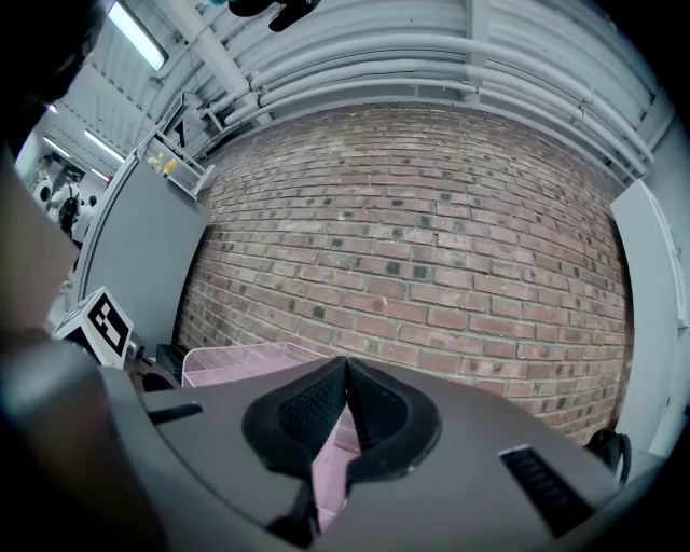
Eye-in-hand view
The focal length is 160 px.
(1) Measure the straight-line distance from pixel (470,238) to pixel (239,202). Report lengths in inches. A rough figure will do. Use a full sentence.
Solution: A straight line from pixel (470,238) to pixel (239,202) would be 44 inches long.
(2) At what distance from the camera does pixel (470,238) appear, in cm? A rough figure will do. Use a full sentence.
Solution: Pixel (470,238) is at a depth of 43 centimetres.
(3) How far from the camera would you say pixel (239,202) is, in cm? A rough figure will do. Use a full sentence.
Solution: Looking through the camera, pixel (239,202) is about 80 centimetres away.
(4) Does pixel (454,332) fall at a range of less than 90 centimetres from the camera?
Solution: Yes
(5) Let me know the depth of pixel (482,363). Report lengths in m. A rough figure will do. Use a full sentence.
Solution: In this image, the depth of pixel (482,363) is roughly 0.33 metres.
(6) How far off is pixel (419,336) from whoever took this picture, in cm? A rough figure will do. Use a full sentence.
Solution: Pixel (419,336) appears at a camera distance of 40 centimetres.
